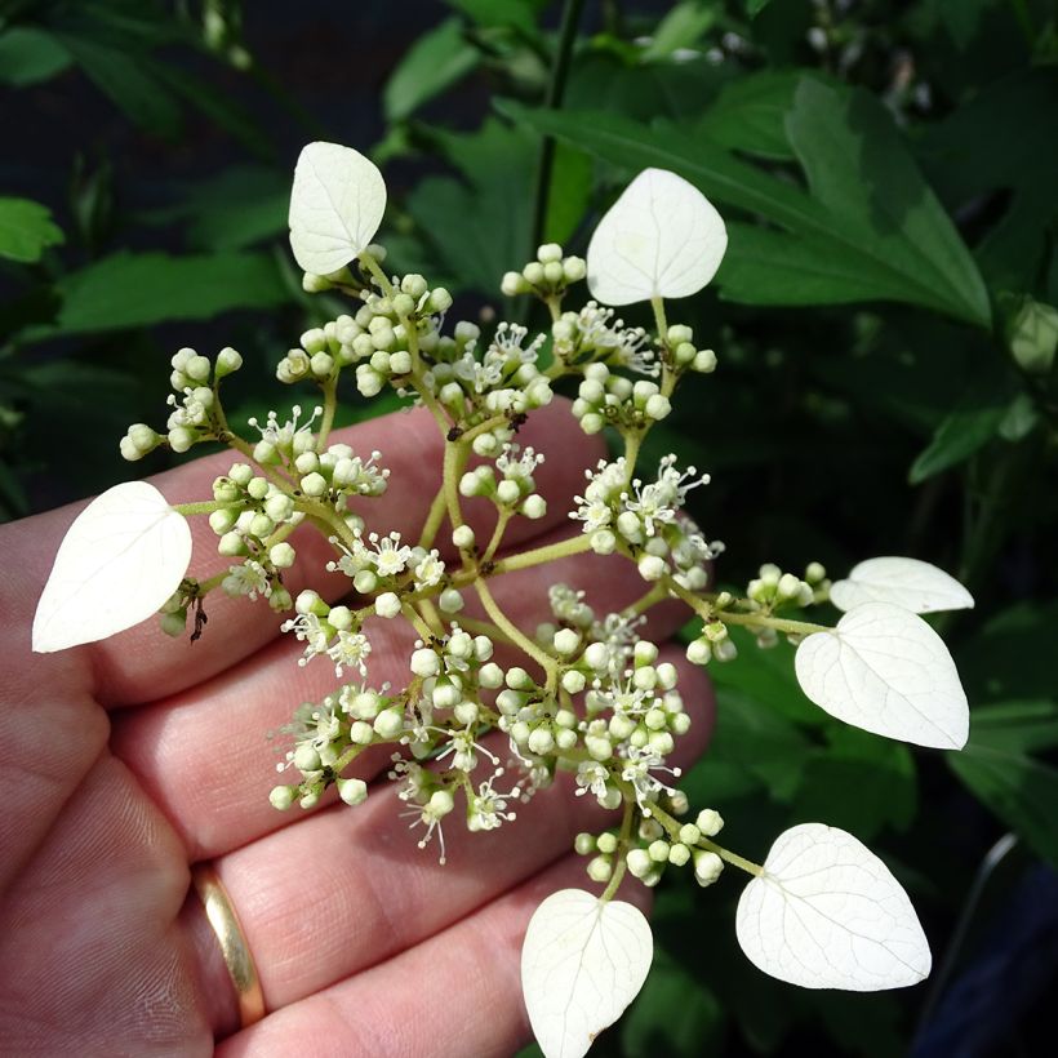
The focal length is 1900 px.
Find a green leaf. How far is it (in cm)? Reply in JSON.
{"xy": [818, 221], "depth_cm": 27.6}
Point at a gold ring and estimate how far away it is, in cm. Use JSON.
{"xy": [230, 943], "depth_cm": 27.9}
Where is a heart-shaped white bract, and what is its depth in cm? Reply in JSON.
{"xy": [831, 916], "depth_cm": 23.3}
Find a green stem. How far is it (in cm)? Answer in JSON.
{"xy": [742, 617], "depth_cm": 24.1}
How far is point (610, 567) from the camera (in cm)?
30.2
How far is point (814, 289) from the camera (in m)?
0.268
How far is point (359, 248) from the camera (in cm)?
24.3
